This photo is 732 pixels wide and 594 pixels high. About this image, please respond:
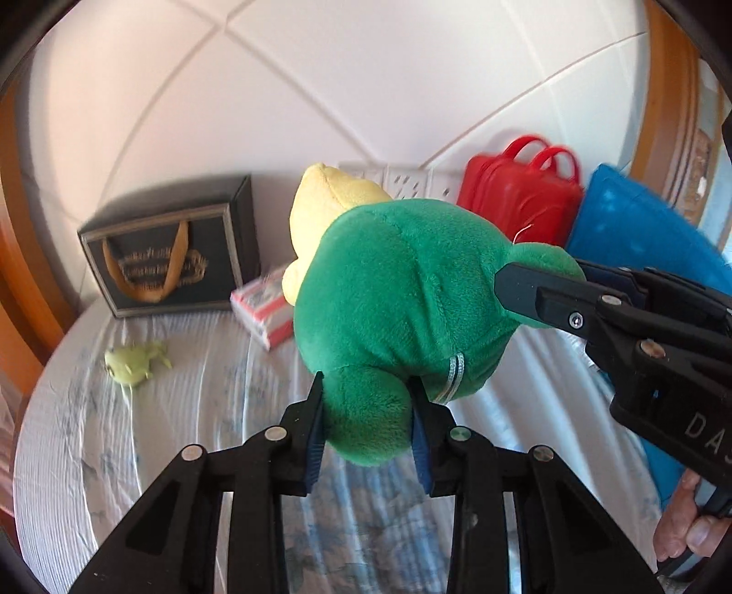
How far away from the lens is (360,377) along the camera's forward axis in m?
0.104

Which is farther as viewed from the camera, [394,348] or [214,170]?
[214,170]

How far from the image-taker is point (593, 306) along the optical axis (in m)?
0.069

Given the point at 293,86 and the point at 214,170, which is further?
the point at 214,170

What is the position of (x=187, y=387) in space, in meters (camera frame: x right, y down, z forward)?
(-0.218, 0.096, 0.289)

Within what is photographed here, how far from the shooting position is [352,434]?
0.311 ft

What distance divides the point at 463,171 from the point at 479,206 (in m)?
0.116

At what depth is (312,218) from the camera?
17.8 centimetres

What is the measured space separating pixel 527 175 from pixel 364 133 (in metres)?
0.265

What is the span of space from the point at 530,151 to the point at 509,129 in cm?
6.8

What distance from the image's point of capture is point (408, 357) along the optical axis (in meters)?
0.109

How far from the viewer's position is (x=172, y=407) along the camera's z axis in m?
0.265

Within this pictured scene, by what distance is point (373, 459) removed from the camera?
0.317 ft

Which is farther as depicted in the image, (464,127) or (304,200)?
(464,127)

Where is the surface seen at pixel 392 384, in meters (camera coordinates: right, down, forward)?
(0.011, 0.028, 0.103)

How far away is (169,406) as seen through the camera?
26.5 cm

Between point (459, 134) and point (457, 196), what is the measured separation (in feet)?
0.404

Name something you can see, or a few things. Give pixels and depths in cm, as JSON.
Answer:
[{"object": "cloth-covered table", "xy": [182, 411], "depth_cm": 26.5}, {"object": "dark gift bag", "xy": [169, 255], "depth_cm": 30.3}, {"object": "pink tissue pack", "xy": [263, 315], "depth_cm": 32.7}, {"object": "small green frog toy", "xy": [130, 365], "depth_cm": 24.8}]
